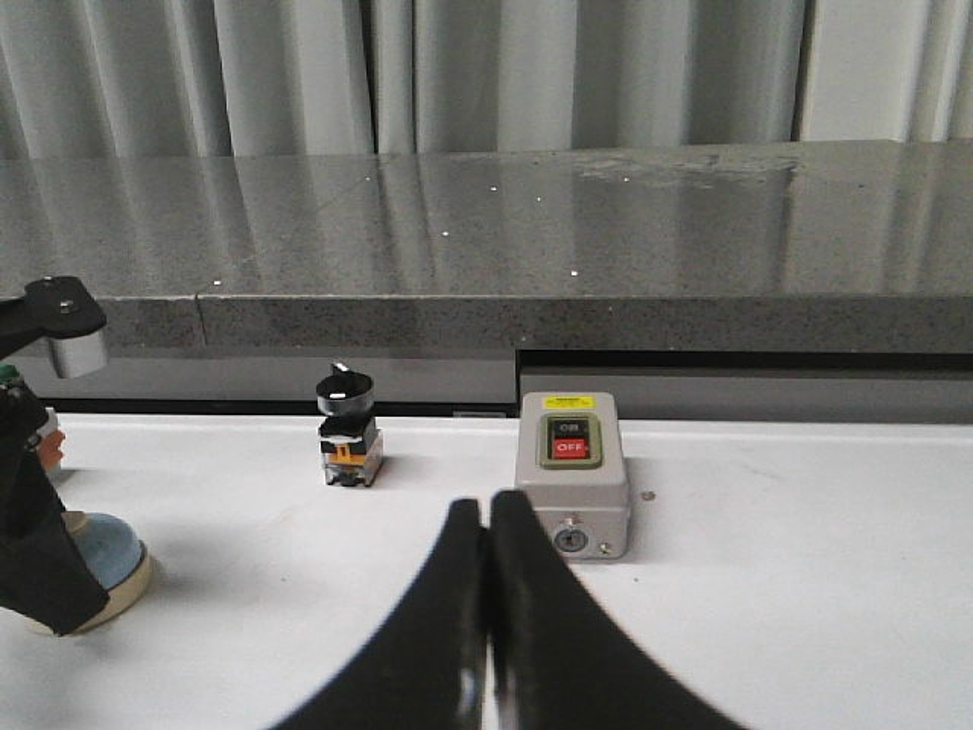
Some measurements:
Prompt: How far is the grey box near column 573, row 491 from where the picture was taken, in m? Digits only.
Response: 0.379

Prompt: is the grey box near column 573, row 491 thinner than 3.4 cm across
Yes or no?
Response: no

